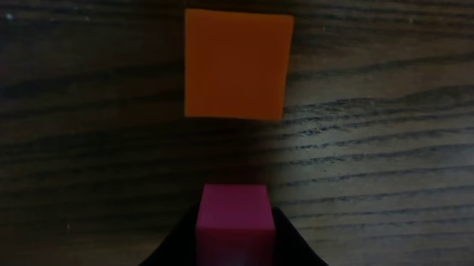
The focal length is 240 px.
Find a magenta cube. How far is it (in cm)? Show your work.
Position in the image: (234, 224)
Opposite edges: (196, 224), (273, 224)
Apparent span = 273 − 196 = 77 px
Physical span ≈ 2.4 cm
Depth = focal length × physical span ÷ apparent span = 240 × 2.4 ÷ 77 = 7.5 cm
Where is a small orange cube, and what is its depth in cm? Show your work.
Position in the image: (238, 41)
Opposite edges: (185, 62), (287, 67)
Apparent span = √((287 − 185)² + (67 − 62)²) = 102 px
Physical span ≈ 2.4 cm
Depth = focal length × physical span ÷ apparent span = 240 × 2.4 ÷ 102 = 5.6 cm
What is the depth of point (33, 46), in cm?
8.0
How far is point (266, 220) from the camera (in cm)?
7.6
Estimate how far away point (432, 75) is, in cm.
8.7
